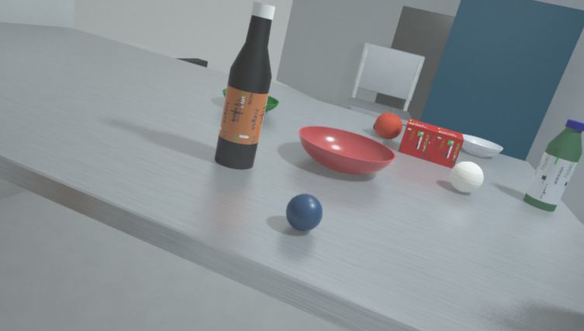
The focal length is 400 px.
Input: What depth would a depth sensor at the camera report for the bowl @ <480, 149>, in cm? Return JSON.
Output: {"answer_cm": 101.8}
Input: Next, the distance between the bowl @ <480, 149> and the ball @ <304, 212>. In cm, please. Return JSON.
Output: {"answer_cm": 75.8}
Input: How far away from the viewer does the ball @ <304, 212> sit, in cm? Return JSON.
Output: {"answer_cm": 43.3}
Input: please estimate depth for the bottle @ <247, 94>
In cm, please. Return JSON.
Output: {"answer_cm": 54.6}
